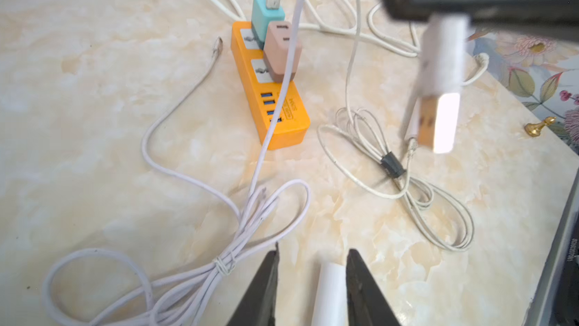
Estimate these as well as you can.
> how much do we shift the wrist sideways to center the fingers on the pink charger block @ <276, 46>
Left by 3.7 cm.
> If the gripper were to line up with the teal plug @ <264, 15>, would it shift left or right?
Left.
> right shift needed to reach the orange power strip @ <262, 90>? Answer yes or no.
No.
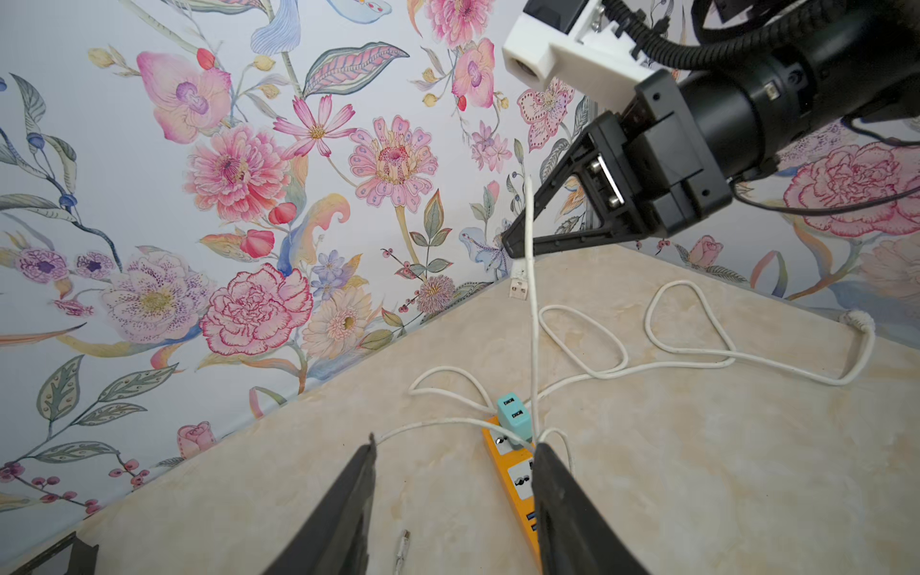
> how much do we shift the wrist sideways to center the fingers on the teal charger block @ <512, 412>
Right by 6.5 cm.
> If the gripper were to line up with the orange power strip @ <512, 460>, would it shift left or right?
Right.
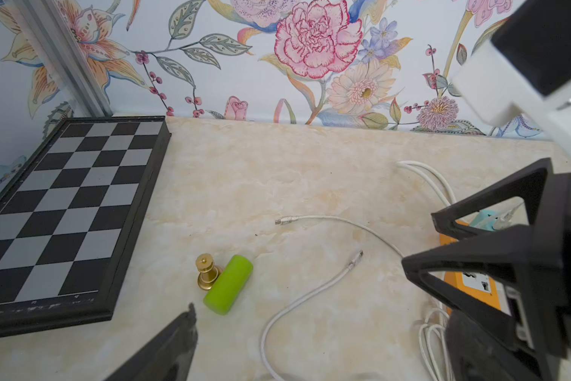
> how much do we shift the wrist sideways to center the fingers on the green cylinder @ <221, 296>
Left by 11.0 cm.
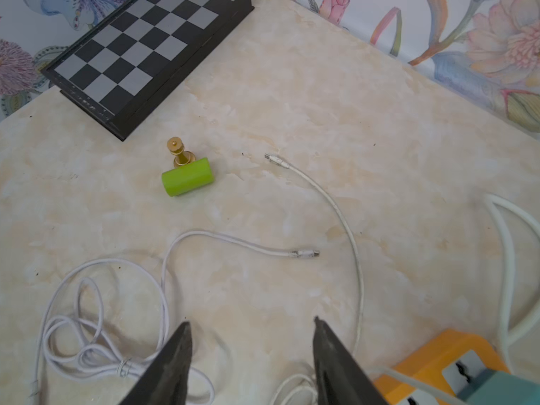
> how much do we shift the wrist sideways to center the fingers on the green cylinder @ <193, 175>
Left by 7.2 cm.
